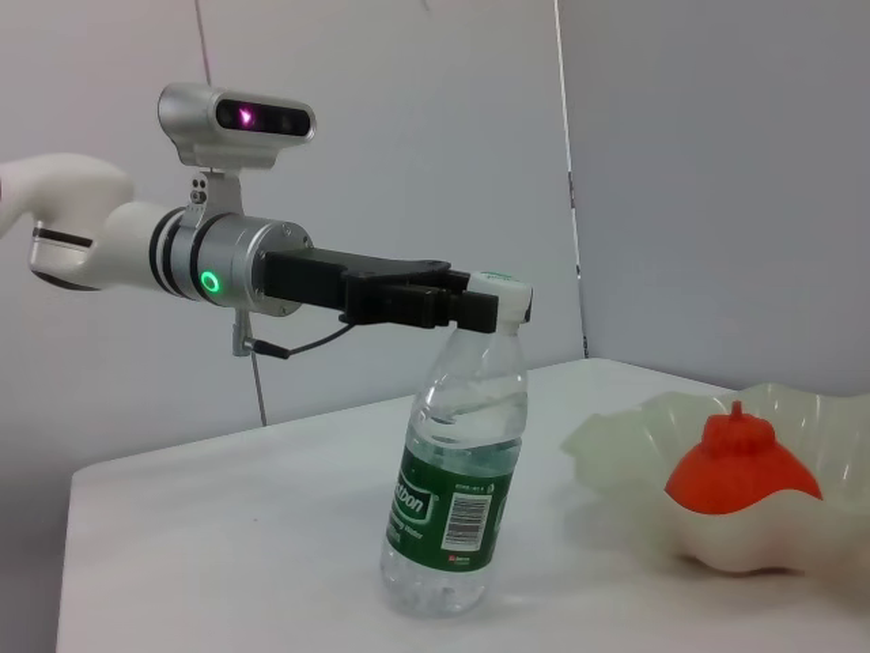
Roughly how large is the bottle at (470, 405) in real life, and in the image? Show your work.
True span ≈ 18.3 cm
Endpoints: (424, 615), (500, 275)
Span in the image = sqrt((500 - 424)^2 + (615 - 275)^2) = 348 px
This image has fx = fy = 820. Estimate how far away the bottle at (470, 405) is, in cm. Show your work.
Distance = focal length * true span / span in the image = 820 * 18.3 / 348 = 43.1 cm
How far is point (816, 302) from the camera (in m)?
0.714
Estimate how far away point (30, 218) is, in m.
0.757
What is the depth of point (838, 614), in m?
0.396
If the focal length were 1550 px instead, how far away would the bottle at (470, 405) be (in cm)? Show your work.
Distance = focal length * true span / span in the image = 1550 * 18.3 / 348 = 81.5 cm
